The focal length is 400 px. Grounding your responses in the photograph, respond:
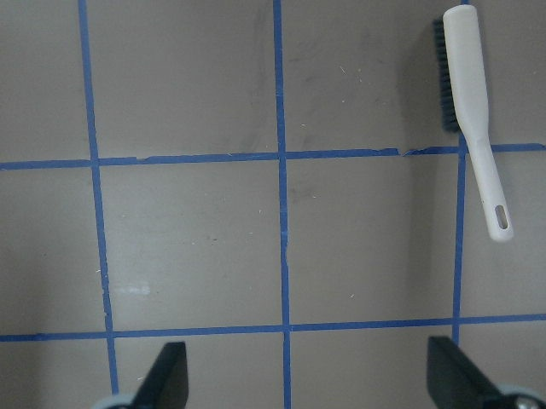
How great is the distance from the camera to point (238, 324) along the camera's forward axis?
553 mm

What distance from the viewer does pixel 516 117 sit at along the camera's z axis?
51.6 centimetres

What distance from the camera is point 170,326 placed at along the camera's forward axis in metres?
0.55

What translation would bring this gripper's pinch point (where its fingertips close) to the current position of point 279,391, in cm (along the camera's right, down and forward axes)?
(-0.4, 21.0, 40.9)

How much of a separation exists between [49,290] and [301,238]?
35.2 centimetres

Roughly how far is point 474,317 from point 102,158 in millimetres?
552

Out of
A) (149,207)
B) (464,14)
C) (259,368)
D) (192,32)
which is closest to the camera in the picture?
(464,14)

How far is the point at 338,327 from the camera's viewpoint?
0.56 m

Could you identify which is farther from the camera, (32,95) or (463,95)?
(32,95)

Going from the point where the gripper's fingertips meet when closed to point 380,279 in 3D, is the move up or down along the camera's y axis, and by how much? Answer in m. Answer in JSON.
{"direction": "down", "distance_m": 0.045}

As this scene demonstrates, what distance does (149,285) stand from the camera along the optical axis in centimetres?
54.2

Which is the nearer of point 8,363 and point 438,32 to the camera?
point 438,32

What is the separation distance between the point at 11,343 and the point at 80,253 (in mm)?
169

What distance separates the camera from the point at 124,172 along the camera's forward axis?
519mm

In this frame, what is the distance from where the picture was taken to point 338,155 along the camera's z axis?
1.707ft

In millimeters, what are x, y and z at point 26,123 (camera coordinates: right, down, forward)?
(-319, -106, 507)

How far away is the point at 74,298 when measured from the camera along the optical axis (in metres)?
0.54

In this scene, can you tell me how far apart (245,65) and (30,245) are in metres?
0.37

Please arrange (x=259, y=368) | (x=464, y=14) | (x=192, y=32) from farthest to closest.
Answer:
(x=259, y=368)
(x=192, y=32)
(x=464, y=14)

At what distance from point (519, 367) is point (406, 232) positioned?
26.6 centimetres

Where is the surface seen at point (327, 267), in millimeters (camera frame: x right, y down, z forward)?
(73, 85, 542)

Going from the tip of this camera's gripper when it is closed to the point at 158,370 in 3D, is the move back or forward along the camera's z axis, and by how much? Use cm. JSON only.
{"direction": "back", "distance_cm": 3.7}

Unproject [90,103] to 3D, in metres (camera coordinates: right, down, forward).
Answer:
(-0.234, -0.131, 0.505)

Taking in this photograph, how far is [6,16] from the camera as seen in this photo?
487 millimetres

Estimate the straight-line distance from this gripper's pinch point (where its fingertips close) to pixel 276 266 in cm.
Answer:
38.2

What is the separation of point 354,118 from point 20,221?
462mm

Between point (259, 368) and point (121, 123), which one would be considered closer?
point (121, 123)
